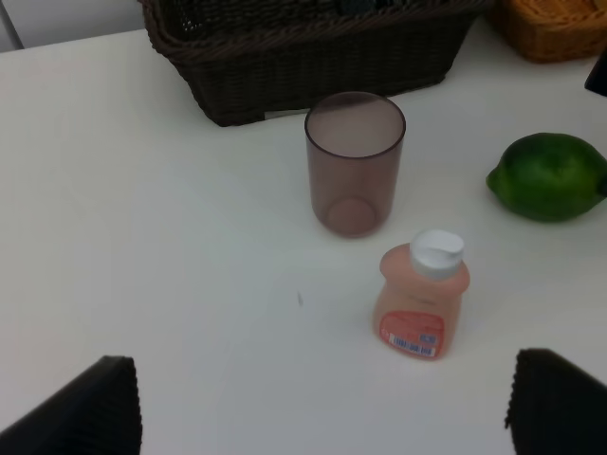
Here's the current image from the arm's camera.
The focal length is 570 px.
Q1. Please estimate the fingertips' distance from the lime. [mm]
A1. 351 mm

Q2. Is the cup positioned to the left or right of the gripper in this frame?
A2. right

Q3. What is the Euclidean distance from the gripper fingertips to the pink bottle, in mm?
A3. 211 mm

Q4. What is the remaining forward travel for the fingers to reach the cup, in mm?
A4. 258 mm

